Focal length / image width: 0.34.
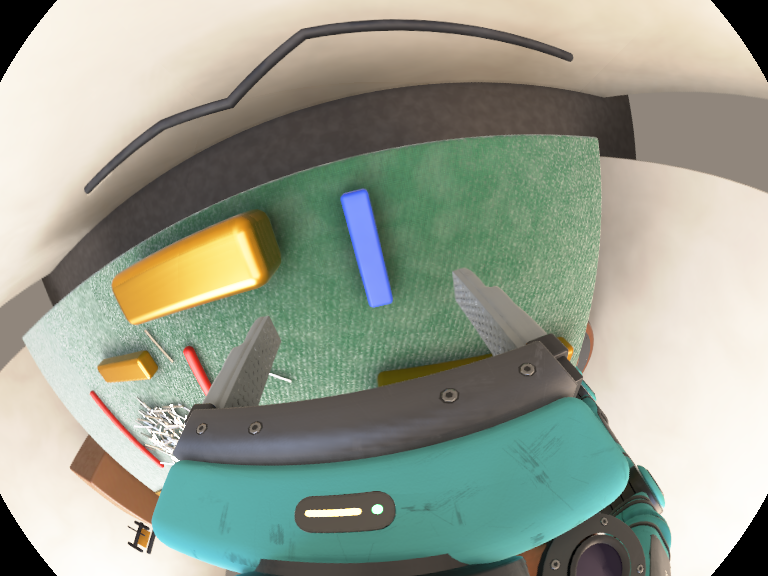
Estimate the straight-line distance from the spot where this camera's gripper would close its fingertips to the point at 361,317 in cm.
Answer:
21.0

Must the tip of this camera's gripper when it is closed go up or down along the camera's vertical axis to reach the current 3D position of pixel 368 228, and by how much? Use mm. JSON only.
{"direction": "up", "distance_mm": 76}

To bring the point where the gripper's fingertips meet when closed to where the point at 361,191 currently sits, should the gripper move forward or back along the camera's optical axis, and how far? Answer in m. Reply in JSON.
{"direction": "forward", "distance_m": 0.111}

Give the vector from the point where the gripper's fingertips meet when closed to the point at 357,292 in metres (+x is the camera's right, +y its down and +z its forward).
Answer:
(-0.022, -0.006, 0.190)

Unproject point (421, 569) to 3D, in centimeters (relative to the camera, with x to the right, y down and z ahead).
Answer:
(0.5, 4.1, 2.2)

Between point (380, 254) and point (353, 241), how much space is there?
0.111 ft

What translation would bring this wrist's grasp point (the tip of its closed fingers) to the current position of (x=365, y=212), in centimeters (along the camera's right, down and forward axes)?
(-0.7, -9.2, 11.9)

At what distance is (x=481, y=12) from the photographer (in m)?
0.292

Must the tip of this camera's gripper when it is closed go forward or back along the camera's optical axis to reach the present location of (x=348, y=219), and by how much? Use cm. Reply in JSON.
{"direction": "forward", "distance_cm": 12.1}

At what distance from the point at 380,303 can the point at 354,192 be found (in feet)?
0.440

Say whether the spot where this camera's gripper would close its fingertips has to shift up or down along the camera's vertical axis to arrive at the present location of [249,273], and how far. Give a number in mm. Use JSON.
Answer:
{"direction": "up", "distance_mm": 26}

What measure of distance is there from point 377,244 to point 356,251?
0.025 metres

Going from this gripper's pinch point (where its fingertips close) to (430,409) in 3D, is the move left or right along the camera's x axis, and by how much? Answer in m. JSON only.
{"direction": "right", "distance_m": 0.023}

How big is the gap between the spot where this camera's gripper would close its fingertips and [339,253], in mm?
180

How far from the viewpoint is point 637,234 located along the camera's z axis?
696 mm

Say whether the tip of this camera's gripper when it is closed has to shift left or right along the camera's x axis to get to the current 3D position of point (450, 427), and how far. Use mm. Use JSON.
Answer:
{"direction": "right", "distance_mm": 27}

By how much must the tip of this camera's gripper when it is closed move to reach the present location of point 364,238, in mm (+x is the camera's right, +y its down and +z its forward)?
(-8, -66, 131)

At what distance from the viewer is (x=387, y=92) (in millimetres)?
816

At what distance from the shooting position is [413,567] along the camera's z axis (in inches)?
0.88

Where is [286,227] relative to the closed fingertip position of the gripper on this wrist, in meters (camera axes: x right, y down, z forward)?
(-0.105, -0.085, 0.145)
